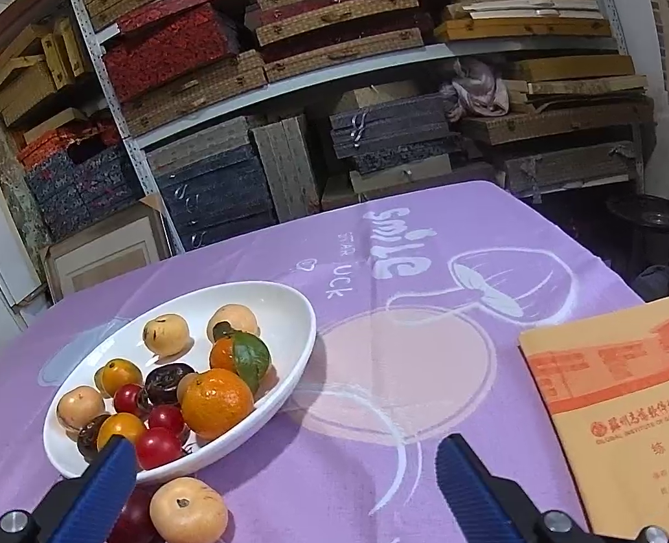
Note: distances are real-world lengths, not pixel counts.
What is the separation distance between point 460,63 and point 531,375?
1.293 m

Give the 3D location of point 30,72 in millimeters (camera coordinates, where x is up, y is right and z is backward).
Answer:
(921, -1214, -1157)

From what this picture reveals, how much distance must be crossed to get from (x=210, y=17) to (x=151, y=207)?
70.5cm

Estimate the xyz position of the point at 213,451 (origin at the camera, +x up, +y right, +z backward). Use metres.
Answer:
(-0.100, -0.067, -0.198)

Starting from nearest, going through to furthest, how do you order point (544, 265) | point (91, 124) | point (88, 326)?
point (544, 265) < point (88, 326) < point (91, 124)

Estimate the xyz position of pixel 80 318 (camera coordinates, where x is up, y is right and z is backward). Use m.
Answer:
(-0.069, -0.440, -0.588)

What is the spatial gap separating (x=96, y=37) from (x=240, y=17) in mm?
554

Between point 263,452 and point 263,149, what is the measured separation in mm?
1246

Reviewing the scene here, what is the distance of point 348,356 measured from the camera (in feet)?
1.015

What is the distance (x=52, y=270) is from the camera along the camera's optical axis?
54.34 inches

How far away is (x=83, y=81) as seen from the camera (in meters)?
1.297

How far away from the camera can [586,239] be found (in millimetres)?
1196

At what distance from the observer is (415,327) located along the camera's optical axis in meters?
0.321

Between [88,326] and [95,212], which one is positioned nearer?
[88,326]

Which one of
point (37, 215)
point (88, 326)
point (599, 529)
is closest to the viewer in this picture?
point (599, 529)

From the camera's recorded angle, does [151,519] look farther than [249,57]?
No

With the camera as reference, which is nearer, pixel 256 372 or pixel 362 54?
pixel 256 372

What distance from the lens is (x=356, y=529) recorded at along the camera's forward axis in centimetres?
17.0

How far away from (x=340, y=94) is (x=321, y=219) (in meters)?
0.877

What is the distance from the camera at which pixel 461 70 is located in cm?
122.2

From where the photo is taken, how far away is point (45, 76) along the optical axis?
118.7 centimetres

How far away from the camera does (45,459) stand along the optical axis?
0.264 meters

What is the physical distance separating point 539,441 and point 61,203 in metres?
1.848
